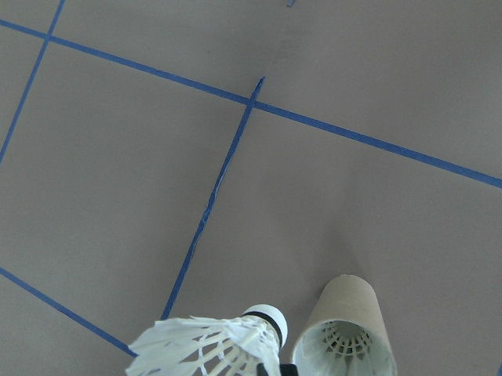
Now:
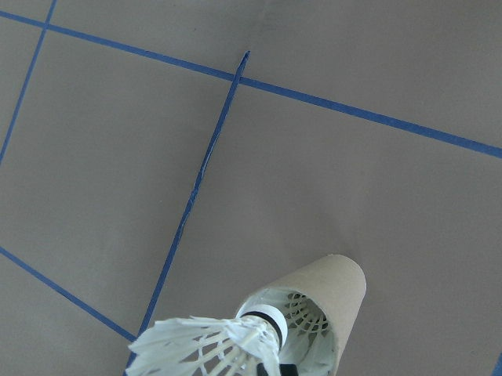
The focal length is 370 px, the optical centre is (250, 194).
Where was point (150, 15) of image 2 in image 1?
[161, 34]
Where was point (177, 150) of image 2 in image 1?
[189, 170]
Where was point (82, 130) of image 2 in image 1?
[88, 146]
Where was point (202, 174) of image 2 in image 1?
[215, 194]
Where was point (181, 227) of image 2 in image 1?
[193, 246]
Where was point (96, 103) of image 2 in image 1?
[103, 119]
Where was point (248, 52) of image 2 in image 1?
[263, 78]
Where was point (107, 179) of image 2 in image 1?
[115, 196]
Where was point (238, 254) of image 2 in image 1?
[251, 273]
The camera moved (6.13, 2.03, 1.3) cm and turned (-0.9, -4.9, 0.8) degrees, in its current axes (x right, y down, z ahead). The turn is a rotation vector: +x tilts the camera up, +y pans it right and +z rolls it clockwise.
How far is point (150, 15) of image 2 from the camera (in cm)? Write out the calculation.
In image 1: (161, 34)
Lens distortion: small
Without the rotation = (161, 34) rotated by (0.9, 4.9, -0.8) degrees = (191, 31)
Disparity in x = 191 − 150 = 41 px
Pixels from centre = 191 − 250 = -59 px
Depth = (focal length × move right − pixels from centre × move ahead) ÷ disparity = (370 × 6.13 − (-59) × 1.3) ÷ 41 = (2268.1 − (-76.7)) ÷ 41 = 2344.8 ÷ 41 = 57.2 cm
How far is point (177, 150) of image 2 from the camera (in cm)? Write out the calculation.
In image 1: (189, 170)
Lens distortion: small
Without the rotation = (189, 170) rotated by (0.9, 4.9, -0.8) degrees = (221, 165)
Disparity in x = 221 − 177 = 44 px
Pixels from centre = 221 − 250 = -29 px
Depth = (focal length × move right − pixels from centre × move ahead) ÷ disparity = (370 × 6.13 − (-29) × 1.3) ÷ 44 = (2268.1 − (-37.7)) ÷ 44 = 2305.8 ÷ 44 = 52.4 cm
